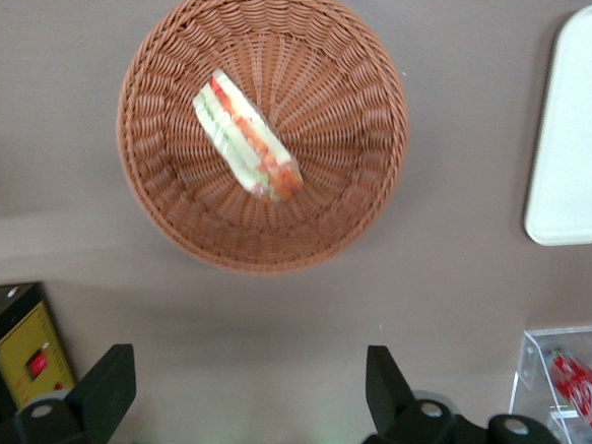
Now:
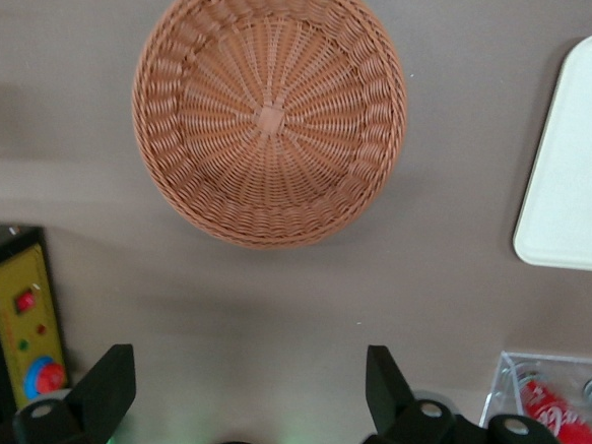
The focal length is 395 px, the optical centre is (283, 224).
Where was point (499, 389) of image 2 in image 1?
[526, 370]
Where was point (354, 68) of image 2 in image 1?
[345, 75]
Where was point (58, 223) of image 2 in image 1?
[57, 275]
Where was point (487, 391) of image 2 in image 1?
[514, 373]
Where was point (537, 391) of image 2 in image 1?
[565, 367]
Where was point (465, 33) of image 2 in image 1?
[454, 23]
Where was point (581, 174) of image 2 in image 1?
[585, 149]
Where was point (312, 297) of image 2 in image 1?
[330, 309]
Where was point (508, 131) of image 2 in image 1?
[508, 117]
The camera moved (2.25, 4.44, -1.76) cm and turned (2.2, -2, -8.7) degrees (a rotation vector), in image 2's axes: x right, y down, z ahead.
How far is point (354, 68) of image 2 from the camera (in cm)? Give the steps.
Match in image 1: (345, 75)
Lens distortion: small
Without the rotation = (345, 75) rotated by (-2.2, 2, 8.7) degrees = (379, 103)
Parallax in y = 103 − 68 = 35 px
Pixels from centre = 103 − 224 = -121 px
Depth = (focal length × move down − pixels from centre × move ahead) / parallax = (395 × 4.44 − (-121) × (-1.76)) / 35 = (1753.8 − 212.96) / 35 = 1540.84 / 35 = 44.0 cm
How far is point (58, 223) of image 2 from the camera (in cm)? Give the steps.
Match in image 1: (57, 275)
Lens distortion: small
Without the rotation = (57, 275) rotated by (-2.2, 2, 8.7) degrees = (68, 256)
Parallax in y = 256 − 223 = 33 px
Pixels from centre = 256 − 224 = 32 px
Depth = (focal length × move down − pixels from centre × move ahead) / parallax = (395 × 4.44 − 32 × (-1.76)) / 33 = (1753.8 − (-56.32)) / 33 = 1810.12 / 33 = 54.9 cm
